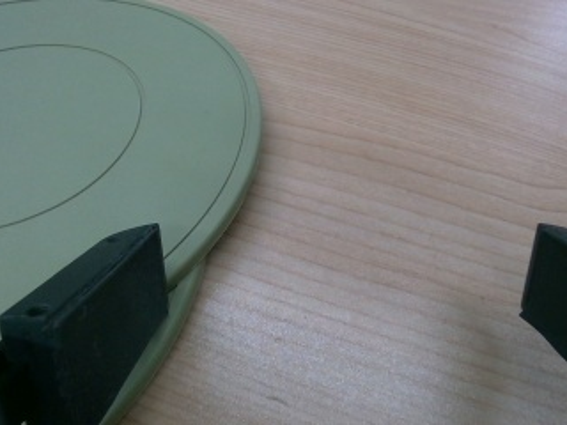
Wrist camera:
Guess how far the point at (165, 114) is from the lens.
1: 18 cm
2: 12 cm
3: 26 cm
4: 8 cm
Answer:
2
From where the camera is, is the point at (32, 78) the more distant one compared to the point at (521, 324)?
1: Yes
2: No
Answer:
1
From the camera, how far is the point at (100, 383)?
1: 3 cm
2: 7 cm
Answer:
2
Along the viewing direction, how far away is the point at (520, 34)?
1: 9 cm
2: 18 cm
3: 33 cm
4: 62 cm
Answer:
2
